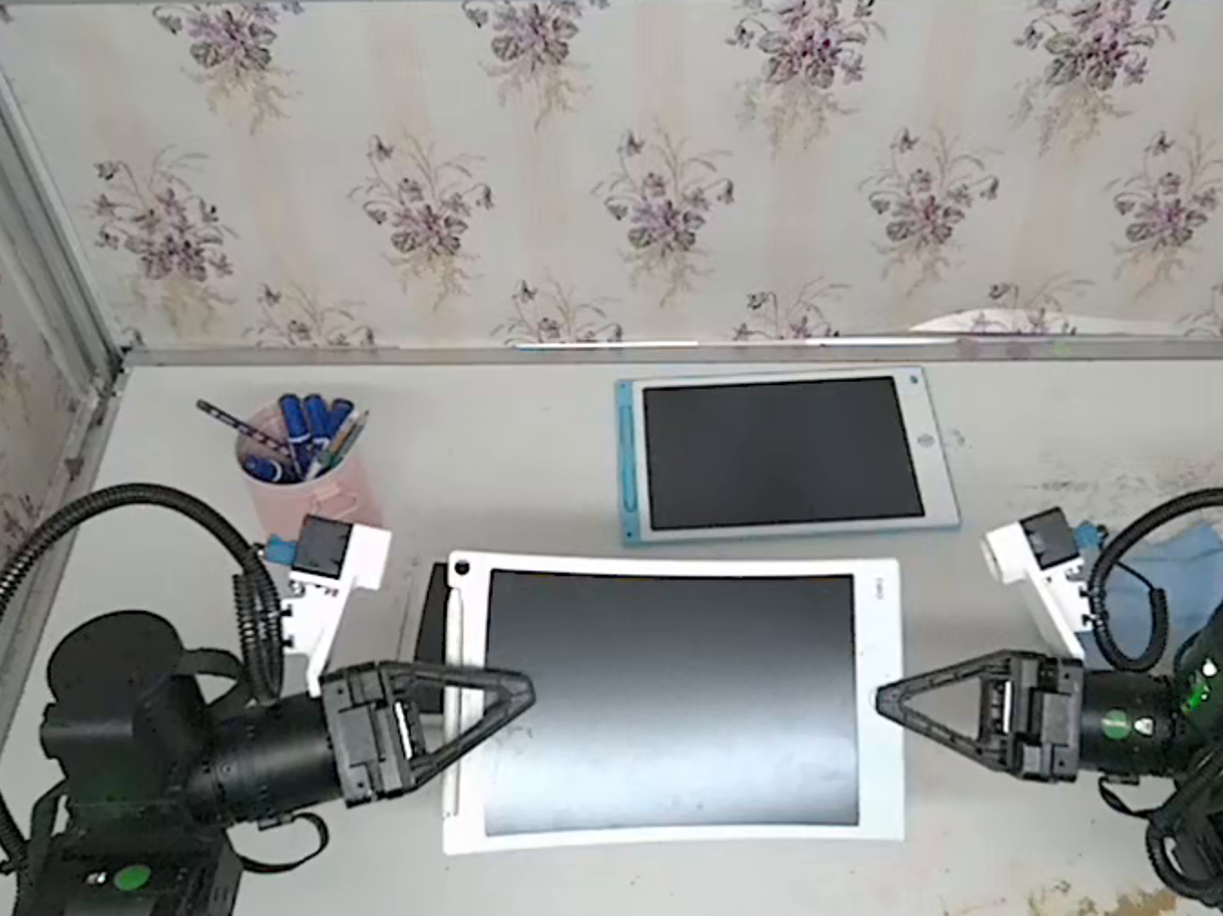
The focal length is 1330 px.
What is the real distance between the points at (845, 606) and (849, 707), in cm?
5.7
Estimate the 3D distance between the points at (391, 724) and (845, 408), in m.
0.65
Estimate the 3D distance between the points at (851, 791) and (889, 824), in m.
0.03
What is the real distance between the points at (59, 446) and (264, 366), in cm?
19.5
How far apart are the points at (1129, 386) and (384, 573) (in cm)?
79.9
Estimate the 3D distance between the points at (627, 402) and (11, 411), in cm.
53.0
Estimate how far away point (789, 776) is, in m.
0.73
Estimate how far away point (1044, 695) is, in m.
0.74
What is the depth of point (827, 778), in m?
0.73
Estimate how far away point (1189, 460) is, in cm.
116.0
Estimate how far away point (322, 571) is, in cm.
67.3
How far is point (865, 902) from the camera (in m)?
0.90
